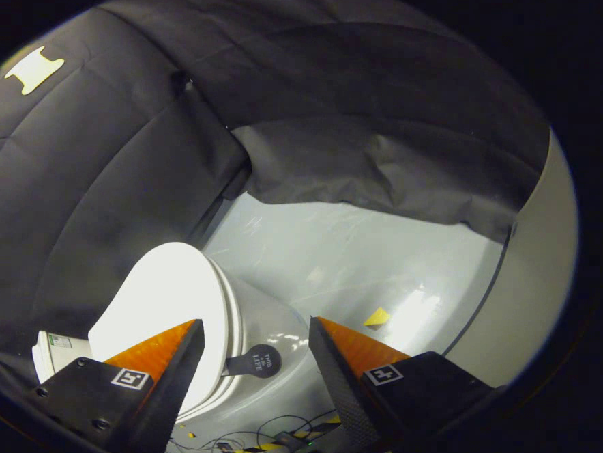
Next, the distance between the pale floor near [361, 255] and the small yellow scrap near [378, 317]. I need it in cm. No need to be exact. Answer in JSON. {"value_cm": 18}
Pick the farther one: the pale floor near [361, 255] or the small yellow scrap near [378, 317]. Answer in JSON. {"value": "pale floor"}
What's the depth of point [228, 206] in this frame? I need it in cm. No need to be exact. Answer in JSON. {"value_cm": 89}
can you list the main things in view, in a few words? white toilet, black tab, dark fabric, yellow scraps, cables
how about point [170, 189], is it farther than 50 centimeters from the camera
Answer in JSON. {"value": true}
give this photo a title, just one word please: toilet
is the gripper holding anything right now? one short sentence no, its jaws are open and don't seem to be gripping anything.
